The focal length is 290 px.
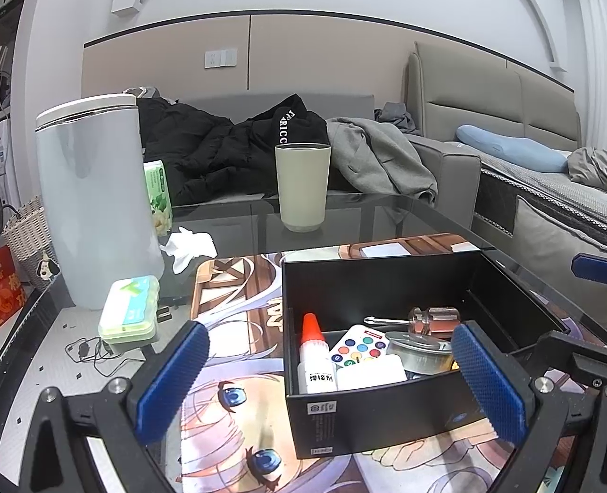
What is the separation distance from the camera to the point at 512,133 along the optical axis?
55.29 inches

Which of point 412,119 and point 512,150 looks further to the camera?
point 412,119

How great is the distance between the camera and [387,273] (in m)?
0.219

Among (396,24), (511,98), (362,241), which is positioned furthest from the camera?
(511,98)

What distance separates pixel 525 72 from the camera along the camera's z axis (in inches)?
53.56

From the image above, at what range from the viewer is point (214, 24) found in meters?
1.123

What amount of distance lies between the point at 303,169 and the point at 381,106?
1282 millimetres

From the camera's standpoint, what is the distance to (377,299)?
0.230 meters

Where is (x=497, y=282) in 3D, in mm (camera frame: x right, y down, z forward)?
(155, 30, 195)

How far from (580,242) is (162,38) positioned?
6.244 ft

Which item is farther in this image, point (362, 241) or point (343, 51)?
point (343, 51)

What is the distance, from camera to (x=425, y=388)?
114 mm

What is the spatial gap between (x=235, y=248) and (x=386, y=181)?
2.142ft

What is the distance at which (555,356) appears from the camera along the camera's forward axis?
88mm

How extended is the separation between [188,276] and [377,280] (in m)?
0.226

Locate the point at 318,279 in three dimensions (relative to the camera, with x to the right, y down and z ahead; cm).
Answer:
(1.1, 2.4, 21.7)

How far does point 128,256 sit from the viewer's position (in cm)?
28.1

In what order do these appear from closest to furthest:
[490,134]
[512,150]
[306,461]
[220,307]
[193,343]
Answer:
[193,343] < [306,461] < [220,307] < [512,150] < [490,134]

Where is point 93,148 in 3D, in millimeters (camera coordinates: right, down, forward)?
(-203, -90, 211)

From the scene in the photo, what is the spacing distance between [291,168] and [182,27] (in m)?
1.395

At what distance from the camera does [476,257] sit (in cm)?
21.9

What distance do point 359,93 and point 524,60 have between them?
1459mm
